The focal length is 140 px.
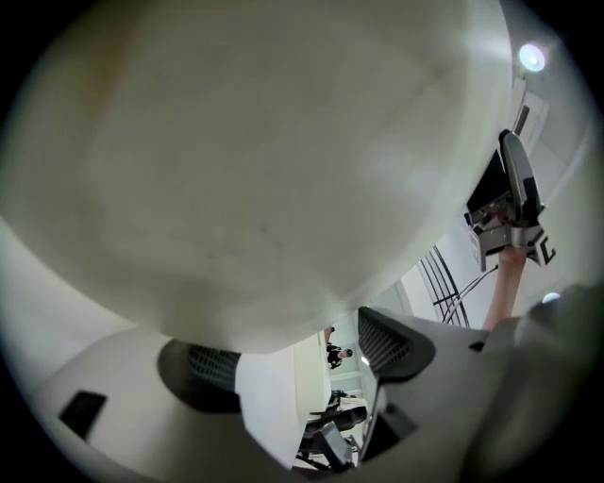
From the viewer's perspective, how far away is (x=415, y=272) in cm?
227.6

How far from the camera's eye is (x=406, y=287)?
7.137 feet
